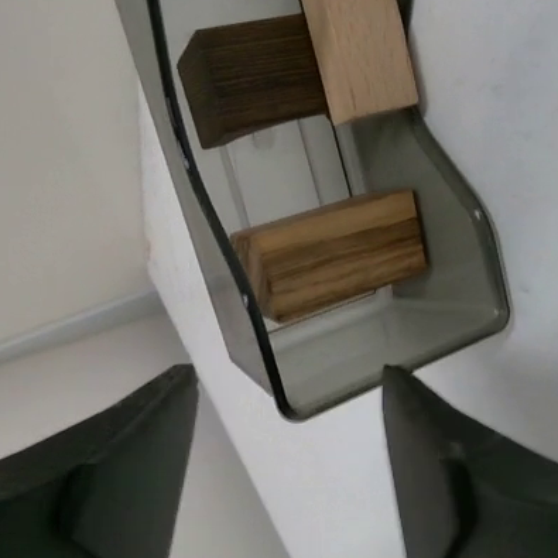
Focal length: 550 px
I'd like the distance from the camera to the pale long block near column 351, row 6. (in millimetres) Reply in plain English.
The pale long block near column 351, row 6 lies at roughly 159 millimetres from the camera.
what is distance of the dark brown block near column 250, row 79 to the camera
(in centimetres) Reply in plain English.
Relative to the camera, the dark brown block near column 250, row 79 sits at a depth of 16 centimetres.
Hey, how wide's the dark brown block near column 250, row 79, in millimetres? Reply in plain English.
A gripper closing on the dark brown block near column 250, row 79 needs an opening of about 41 millimetres.
